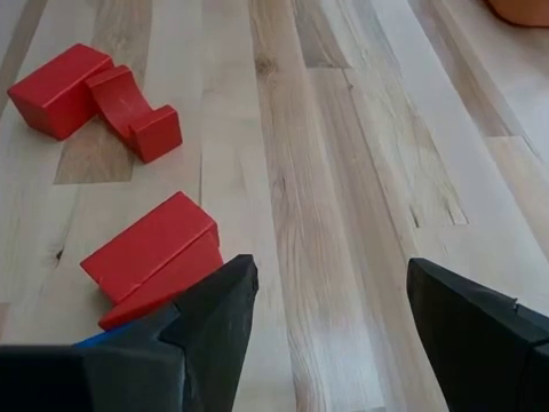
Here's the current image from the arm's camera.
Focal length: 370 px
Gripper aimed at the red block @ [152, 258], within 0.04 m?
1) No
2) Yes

1) No

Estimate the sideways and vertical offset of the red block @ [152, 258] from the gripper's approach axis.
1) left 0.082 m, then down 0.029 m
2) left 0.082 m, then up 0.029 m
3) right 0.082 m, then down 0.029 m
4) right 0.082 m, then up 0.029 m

1) left 0.082 m, then down 0.029 m

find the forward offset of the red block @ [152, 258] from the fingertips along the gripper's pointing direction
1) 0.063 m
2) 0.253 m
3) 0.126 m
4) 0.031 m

1) 0.063 m

